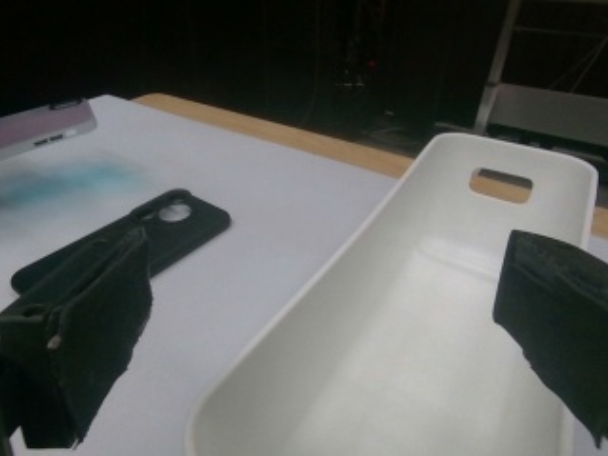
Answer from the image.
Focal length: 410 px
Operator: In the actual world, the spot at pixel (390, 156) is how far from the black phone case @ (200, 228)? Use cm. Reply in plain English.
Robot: The distance from the spot at pixel (390, 156) to the black phone case @ (200, 228) is 28.6 centimetres.
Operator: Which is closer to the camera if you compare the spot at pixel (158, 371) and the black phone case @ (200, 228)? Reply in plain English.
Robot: Comparing the spot at pixel (158, 371) with the black phone case @ (200, 228), the nearer to the camera is the spot at pixel (158, 371).
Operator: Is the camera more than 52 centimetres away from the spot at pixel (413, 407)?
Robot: No.
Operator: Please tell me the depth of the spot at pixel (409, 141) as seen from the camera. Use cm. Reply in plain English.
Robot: The z-distance from the camera to the spot at pixel (409, 141) is 199.3 centimetres.
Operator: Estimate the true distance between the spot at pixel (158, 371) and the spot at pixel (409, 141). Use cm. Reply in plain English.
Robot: The vector from the spot at pixel (158, 371) to the spot at pixel (409, 141) has a length of 191.3 centimetres.
